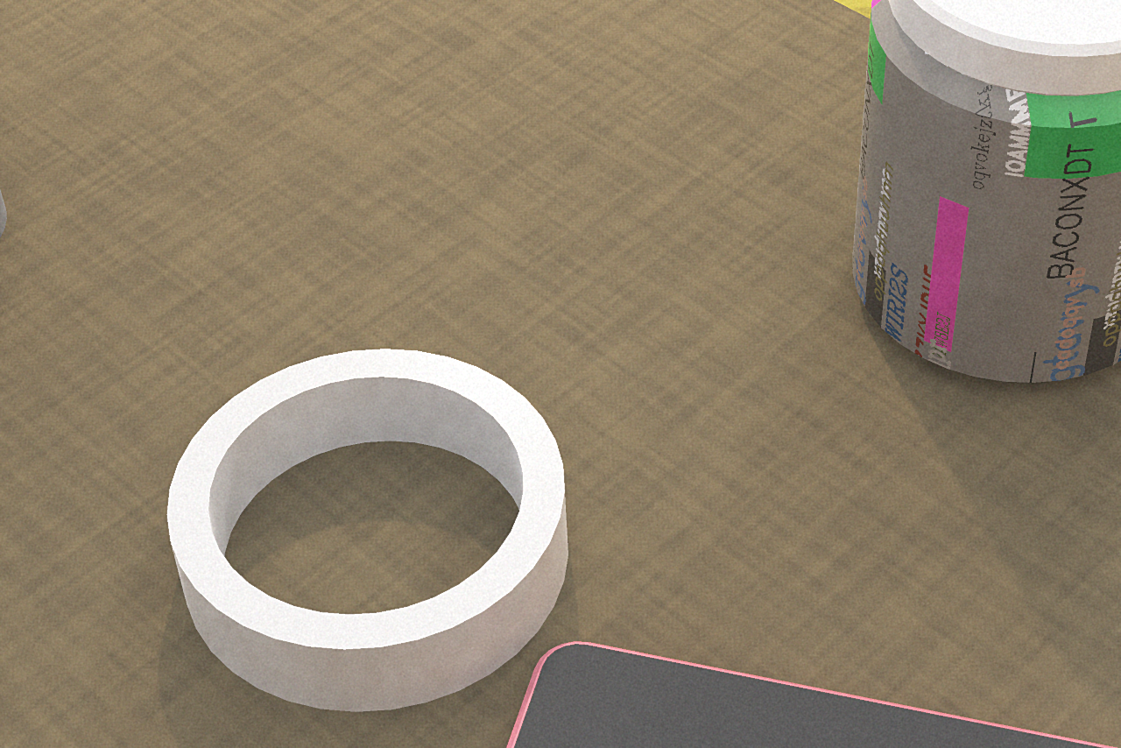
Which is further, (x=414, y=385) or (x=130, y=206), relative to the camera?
(x=130, y=206)

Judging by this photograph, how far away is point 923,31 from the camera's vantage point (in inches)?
20.45

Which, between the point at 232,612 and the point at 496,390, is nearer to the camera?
the point at 232,612

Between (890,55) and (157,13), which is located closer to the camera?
(890,55)

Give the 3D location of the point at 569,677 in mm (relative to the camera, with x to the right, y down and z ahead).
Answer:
(2, 70, 510)

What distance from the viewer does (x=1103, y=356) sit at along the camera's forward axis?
1.873 feet

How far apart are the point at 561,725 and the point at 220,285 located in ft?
0.607

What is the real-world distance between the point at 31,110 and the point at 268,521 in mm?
191

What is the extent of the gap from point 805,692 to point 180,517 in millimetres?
154

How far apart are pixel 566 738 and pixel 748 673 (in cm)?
4.9

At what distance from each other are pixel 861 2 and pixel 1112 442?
1.345 metres

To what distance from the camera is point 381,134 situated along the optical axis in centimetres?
66.3

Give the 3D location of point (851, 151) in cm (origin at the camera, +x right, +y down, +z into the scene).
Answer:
(8.6, -6.6, 64.9)

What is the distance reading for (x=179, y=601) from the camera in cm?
54.0

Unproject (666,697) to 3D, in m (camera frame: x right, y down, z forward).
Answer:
(0.024, 0.074, 0.505)

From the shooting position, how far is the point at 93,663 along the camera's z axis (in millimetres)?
528

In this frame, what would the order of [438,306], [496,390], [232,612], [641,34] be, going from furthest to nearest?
1. [641,34]
2. [438,306]
3. [496,390]
4. [232,612]

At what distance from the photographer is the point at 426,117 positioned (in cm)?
66.8

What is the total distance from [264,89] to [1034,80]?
26.6cm

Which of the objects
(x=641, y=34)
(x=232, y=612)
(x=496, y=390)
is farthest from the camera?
(x=641, y=34)

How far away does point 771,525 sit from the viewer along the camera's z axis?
1.805 ft

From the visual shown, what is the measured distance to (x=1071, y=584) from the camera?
53.3cm

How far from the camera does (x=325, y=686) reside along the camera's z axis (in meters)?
0.509
